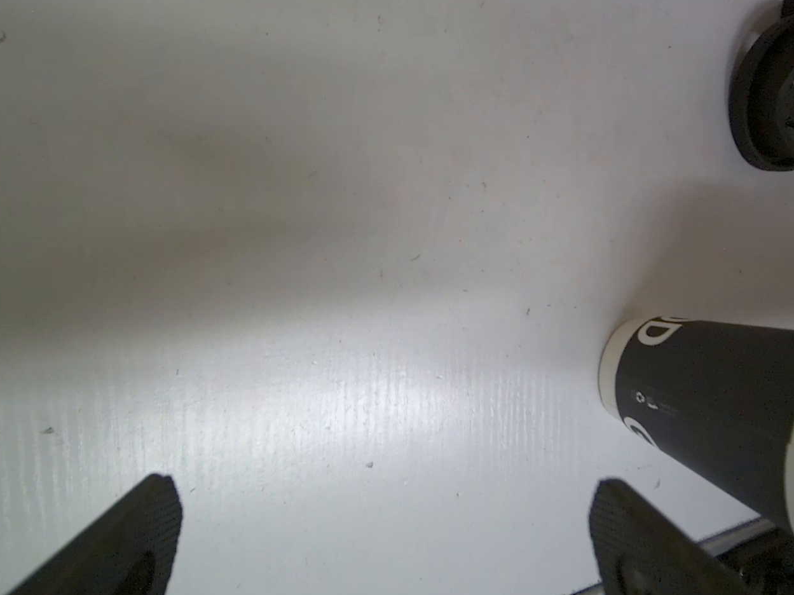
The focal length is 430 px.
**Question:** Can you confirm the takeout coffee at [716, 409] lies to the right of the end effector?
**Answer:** Yes

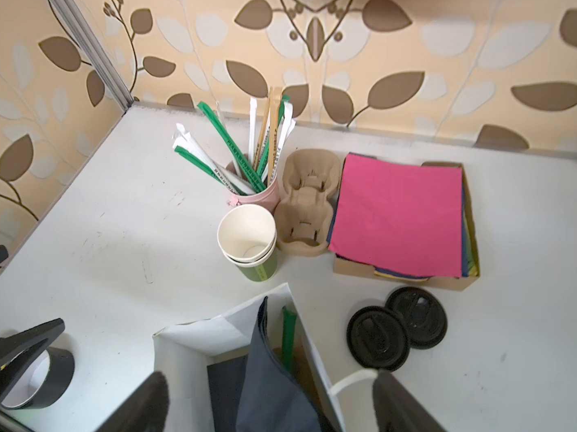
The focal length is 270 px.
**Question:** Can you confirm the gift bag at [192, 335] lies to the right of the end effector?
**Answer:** No

